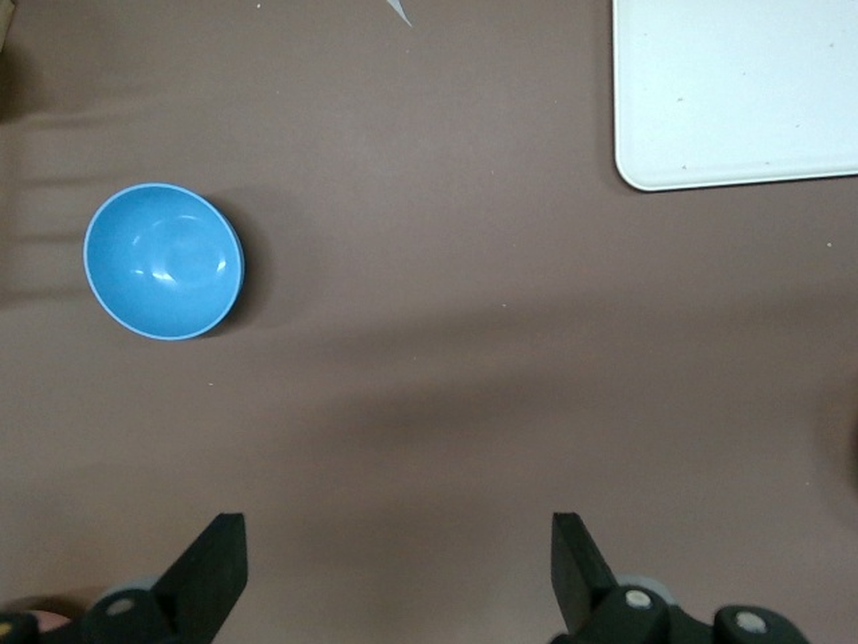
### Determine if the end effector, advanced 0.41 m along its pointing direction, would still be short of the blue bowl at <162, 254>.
No

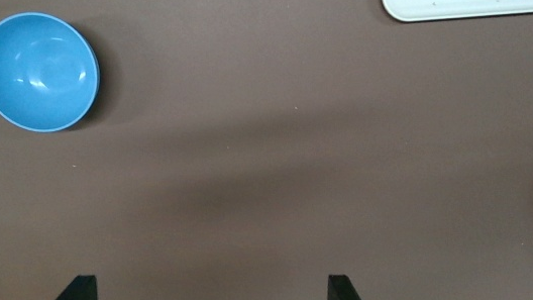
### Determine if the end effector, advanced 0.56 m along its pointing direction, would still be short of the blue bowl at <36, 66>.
No

